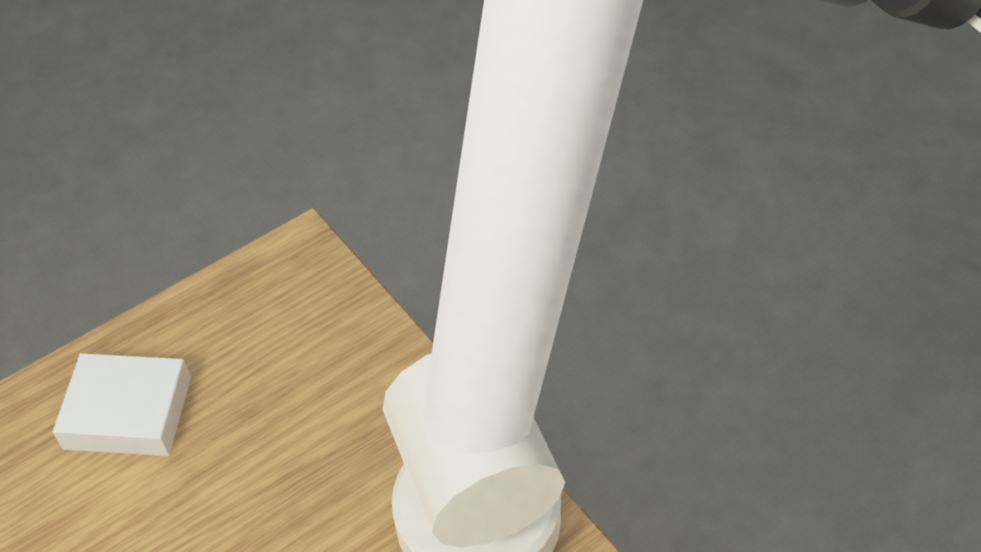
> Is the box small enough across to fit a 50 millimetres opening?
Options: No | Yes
No
